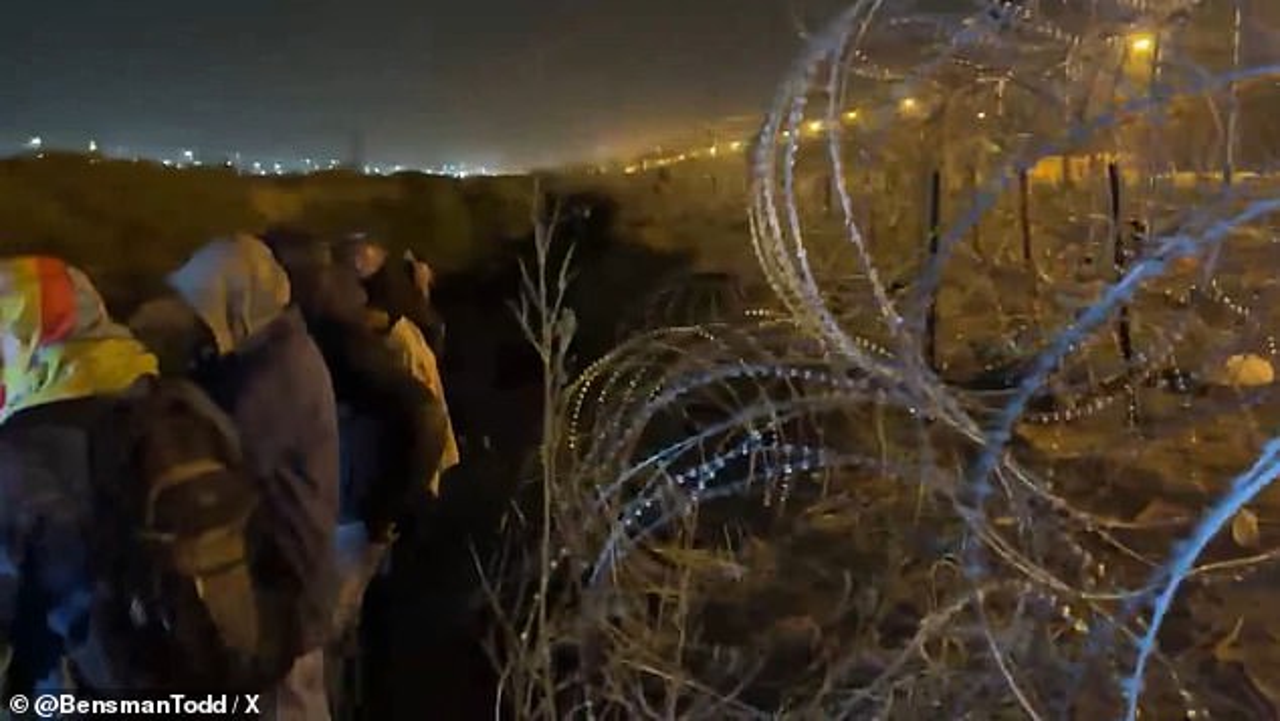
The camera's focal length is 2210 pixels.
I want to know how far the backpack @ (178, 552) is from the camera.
It's about 443.4 centimetres away.
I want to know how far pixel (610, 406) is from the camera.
It's about 508.5 centimetres away.
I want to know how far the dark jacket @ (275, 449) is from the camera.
It's about 457.0 centimetres away.
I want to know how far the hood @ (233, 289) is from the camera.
It's about 455.1 centimetres away.
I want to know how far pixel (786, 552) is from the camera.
It's about 518.2 centimetres away.
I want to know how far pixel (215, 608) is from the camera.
It's about 451.5 centimetres away.
